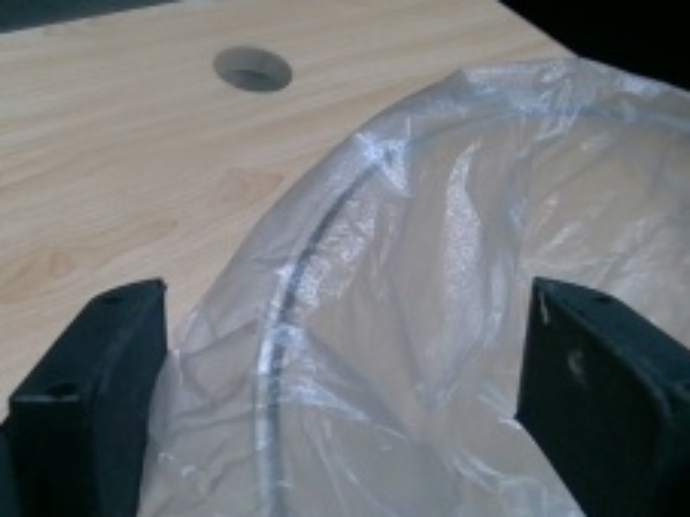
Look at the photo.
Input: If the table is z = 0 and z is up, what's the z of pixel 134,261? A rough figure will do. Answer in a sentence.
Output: It's 0.00 m up.
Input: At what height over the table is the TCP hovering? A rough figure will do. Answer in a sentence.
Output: The drop is 0.14 m.
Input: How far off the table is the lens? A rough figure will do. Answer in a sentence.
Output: It's 0.23 m up.
